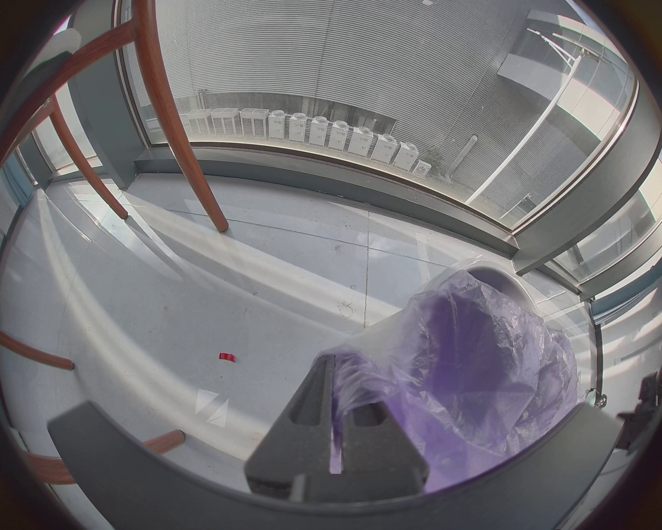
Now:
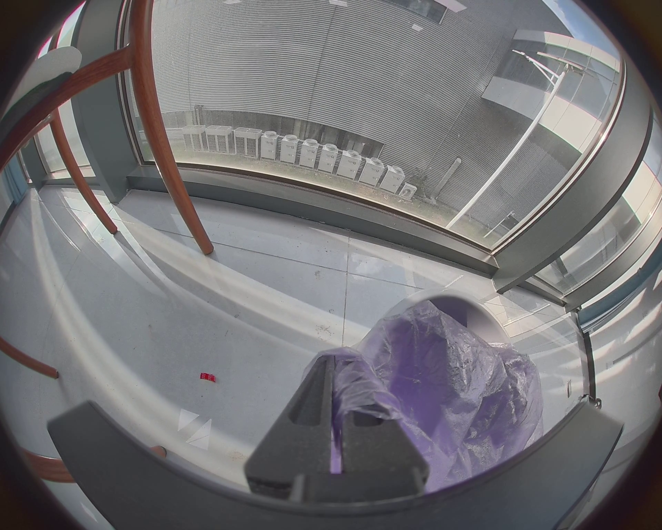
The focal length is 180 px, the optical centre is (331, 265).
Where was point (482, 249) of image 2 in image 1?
[502, 228]
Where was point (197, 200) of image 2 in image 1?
[209, 177]
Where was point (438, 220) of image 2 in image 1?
[456, 197]
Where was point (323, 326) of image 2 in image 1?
[345, 303]
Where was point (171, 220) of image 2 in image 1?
[182, 201]
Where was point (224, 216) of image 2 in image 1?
[238, 193]
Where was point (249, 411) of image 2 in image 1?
[269, 391]
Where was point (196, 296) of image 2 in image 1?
[212, 274]
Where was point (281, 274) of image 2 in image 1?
[300, 250]
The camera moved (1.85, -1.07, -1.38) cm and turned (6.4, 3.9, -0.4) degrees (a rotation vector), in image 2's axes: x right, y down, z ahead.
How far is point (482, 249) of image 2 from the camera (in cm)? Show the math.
In image 1: (502, 228)
Lens distortion: too large to triangulate
Depth by eye ≈ 57.6 cm
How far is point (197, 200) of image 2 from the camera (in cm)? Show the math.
In image 1: (209, 177)
Lens distortion: too large to triangulate
Depth by eye ≈ 41.5 cm
